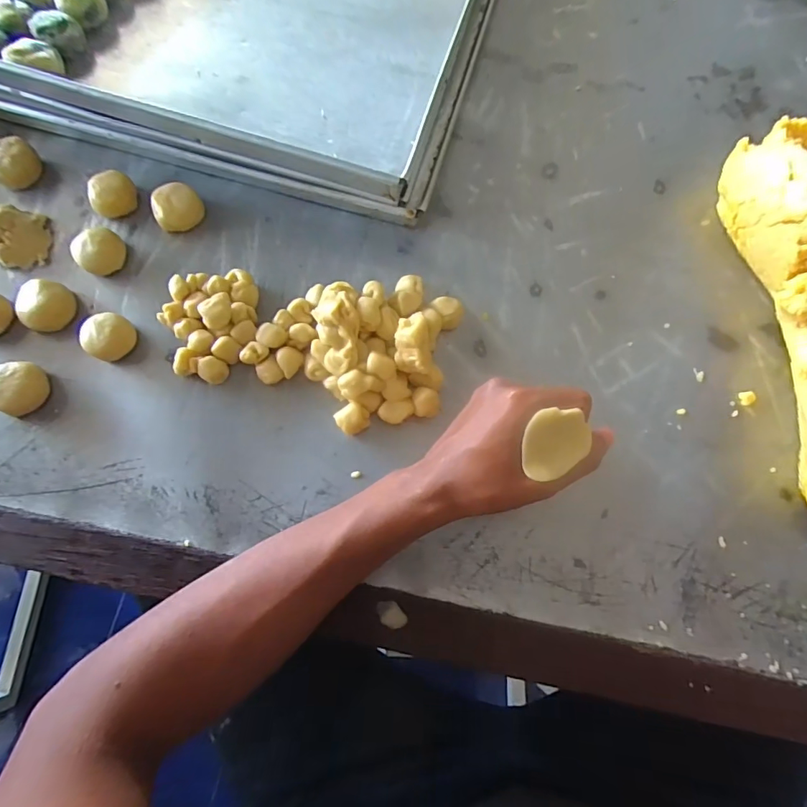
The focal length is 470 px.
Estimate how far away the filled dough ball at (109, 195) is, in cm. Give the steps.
Opposite edges: (87, 194), (138, 194)
Real span ≈ 4.4 cm
Span in pixels = 138 − 87 = 51 px
Depth = focal length × real span ÷ span in pixels = 470 × 4.4 ÷ 51 = 40.5 cm
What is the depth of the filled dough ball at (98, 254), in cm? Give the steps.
Opposite edges: (69, 251), (127, 251)
Real span ≈ 4.7 cm
Span in pixels = 127 − 69 = 58 px
Depth = focal length × real span ÷ span in pixels = 470 × 4.7 ÷ 58 = 38.1 cm
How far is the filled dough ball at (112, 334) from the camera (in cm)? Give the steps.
Opposite edges: (78, 337), (138, 337)
Real span ≈ 4.7 cm
Span in pixels = 138 − 78 = 60 px
Depth = focal length × real span ÷ span in pixels = 470 × 4.7 ÷ 60 = 36.8 cm
